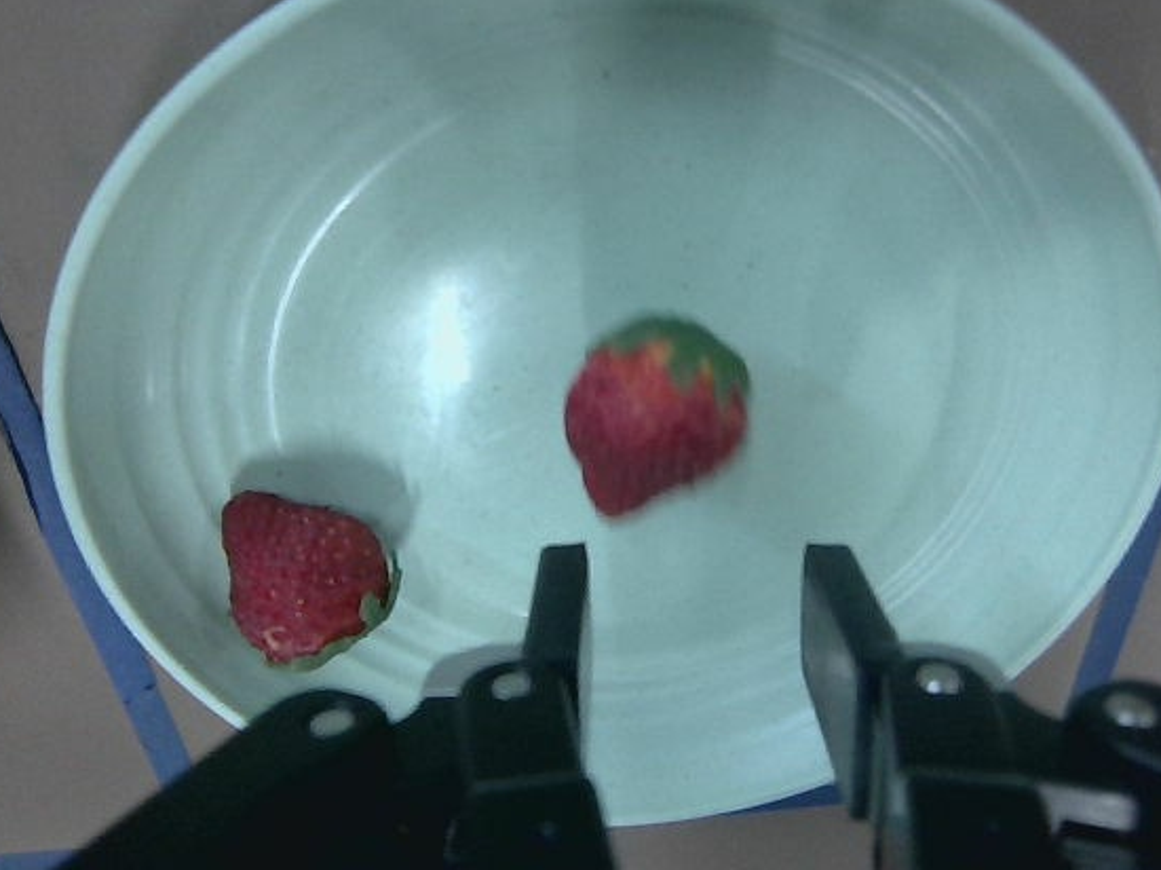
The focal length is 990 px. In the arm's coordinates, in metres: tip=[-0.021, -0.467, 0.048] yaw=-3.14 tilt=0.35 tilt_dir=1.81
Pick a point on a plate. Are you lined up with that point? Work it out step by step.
Plate: pixel (543, 125)
Going straight down, the gripper lands at: (676, 465)
Error right in the picture ≈ -0.021 m
Error up in the picture ≈ 0.066 m
Picture right, in the arm's axes = (cos(yaw), sin(yaw)) = (cos(-3.14), sin(-3.14)) = (-1.000, -0.002)
Picture up, in the arm's axes = (-sin(yaw), cos(yaw)) = (0.002, -1.000)
Move = error right × picture right + error up × picture up = -0.021 × (-1.000, -0.002) + 0.066 × (0.002, -1.000) = (0.021, -0.066) m
Goal = tip + move = (-0.021, -0.467) + (0.021, -0.066) = (0.000, -0.533) m
Length of the move = √(0.021² + (-0.066)²) = 0.069 m
Lined up (within 0.02 m)? 0.069 ≥ 0.02, so no
